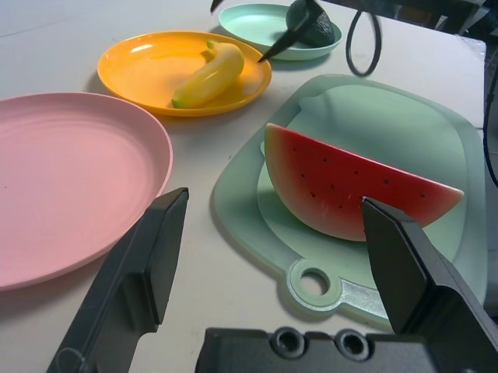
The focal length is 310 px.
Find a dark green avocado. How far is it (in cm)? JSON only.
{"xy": [319, 35], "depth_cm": 47.0}
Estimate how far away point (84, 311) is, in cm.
7.0
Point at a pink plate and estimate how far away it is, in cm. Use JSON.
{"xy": [87, 157], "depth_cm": 25.4}
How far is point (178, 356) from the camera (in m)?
0.161
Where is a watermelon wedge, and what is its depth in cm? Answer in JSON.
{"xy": [322, 180], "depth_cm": 20.0}
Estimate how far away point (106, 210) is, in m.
0.219
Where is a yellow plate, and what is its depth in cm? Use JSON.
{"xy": [142, 69], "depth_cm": 37.6}
